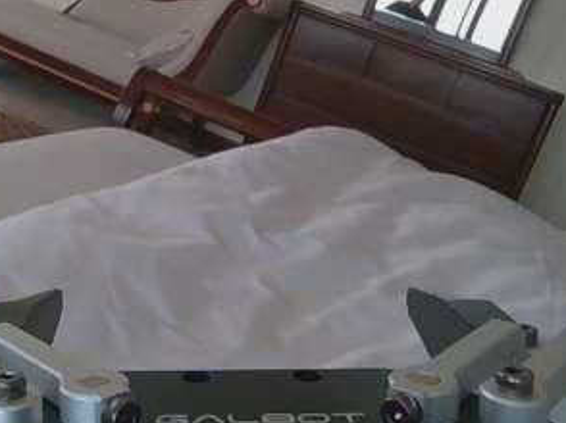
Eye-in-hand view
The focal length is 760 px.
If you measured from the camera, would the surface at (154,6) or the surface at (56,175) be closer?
surface at (56,175)
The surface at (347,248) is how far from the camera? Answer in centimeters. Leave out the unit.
88
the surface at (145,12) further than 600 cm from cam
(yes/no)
No.
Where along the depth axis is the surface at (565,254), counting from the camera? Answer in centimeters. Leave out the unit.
135
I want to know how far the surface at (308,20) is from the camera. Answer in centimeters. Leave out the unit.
322
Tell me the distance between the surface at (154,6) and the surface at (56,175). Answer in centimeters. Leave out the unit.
262
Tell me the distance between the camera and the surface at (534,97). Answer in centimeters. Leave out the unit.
307
